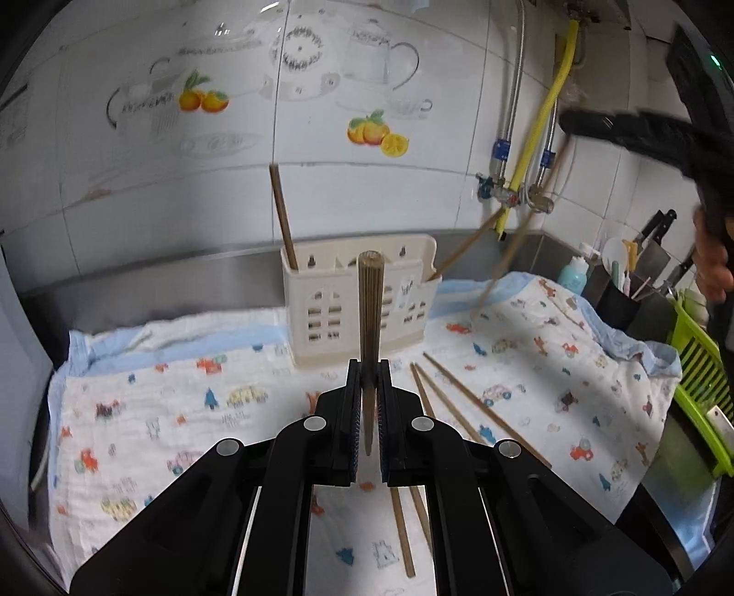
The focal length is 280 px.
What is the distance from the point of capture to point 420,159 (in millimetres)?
407

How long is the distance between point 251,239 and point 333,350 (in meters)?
0.194

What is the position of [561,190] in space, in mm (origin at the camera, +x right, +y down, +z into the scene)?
(481, -267, 555)

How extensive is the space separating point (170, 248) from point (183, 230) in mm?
33

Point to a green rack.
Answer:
(702, 376)

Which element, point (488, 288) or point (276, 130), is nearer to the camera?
point (276, 130)

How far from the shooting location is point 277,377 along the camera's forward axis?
0.325 meters

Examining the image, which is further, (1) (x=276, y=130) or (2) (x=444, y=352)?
(2) (x=444, y=352)

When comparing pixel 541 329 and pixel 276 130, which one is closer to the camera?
pixel 276 130

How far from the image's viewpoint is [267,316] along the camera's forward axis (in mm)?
395

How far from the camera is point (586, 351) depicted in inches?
16.55

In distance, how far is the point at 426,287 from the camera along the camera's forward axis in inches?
13.66

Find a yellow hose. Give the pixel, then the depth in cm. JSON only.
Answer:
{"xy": [546, 106], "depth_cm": 35.2}

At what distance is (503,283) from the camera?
59.0 centimetres

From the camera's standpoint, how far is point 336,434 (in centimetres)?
7.7

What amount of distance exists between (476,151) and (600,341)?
0.458 metres

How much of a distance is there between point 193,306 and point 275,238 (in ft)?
0.511

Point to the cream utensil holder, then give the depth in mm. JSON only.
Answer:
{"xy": [347, 309], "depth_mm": 308}

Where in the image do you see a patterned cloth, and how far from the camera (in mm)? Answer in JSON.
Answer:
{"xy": [184, 413], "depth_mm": 253}

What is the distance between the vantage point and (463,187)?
0.470m

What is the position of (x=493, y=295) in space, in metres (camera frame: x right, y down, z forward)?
(0.253, -0.001, 0.543)
